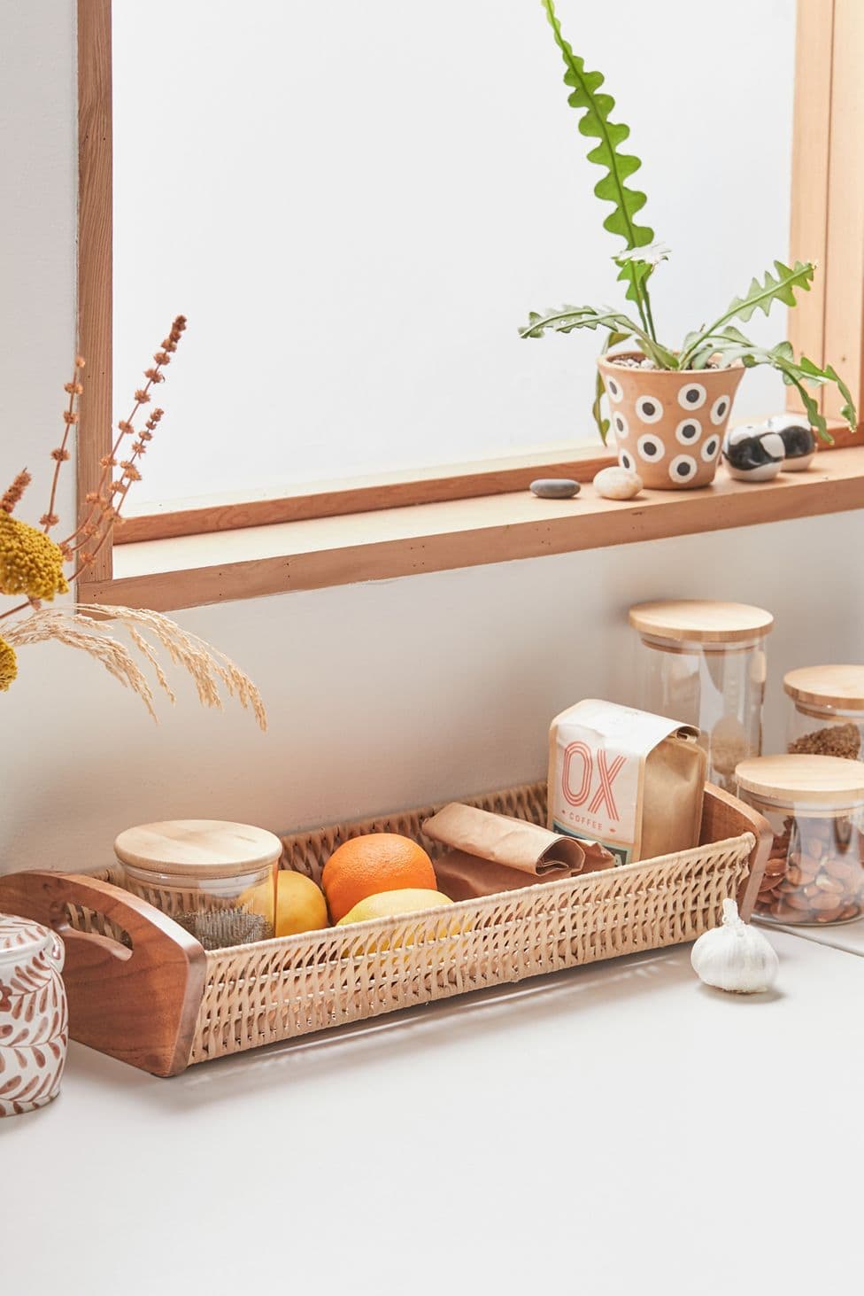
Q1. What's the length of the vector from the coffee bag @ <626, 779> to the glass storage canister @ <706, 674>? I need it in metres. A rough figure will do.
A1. That's roughly 0.20 metres.

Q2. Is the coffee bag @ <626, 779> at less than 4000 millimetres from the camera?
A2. Yes.

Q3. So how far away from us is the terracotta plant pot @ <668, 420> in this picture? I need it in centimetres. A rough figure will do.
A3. It's roughly 199 centimetres from the lens.

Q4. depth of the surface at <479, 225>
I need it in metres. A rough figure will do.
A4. It's 2.03 metres away.

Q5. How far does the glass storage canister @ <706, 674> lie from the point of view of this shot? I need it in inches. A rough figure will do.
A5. 76 inches from the camera.

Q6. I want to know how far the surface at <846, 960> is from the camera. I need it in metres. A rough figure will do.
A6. I'd say 1.75 metres.

